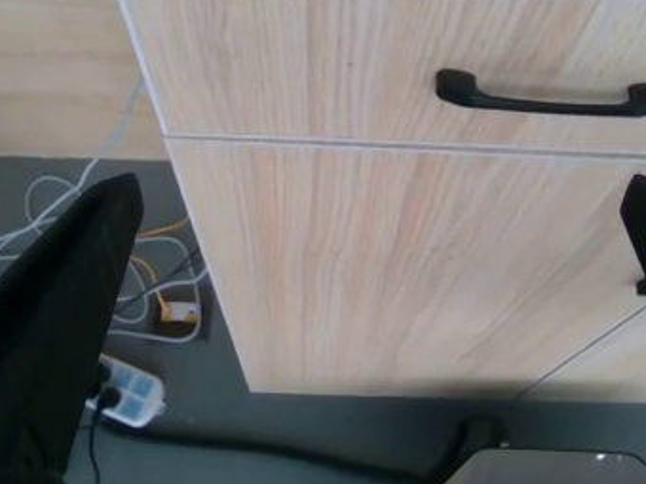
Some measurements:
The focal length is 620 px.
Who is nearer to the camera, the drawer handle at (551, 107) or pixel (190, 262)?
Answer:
the drawer handle at (551, 107)
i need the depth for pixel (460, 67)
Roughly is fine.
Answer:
336mm
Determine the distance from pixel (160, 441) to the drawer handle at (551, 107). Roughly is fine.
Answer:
895mm
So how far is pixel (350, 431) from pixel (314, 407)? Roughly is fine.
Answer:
71mm
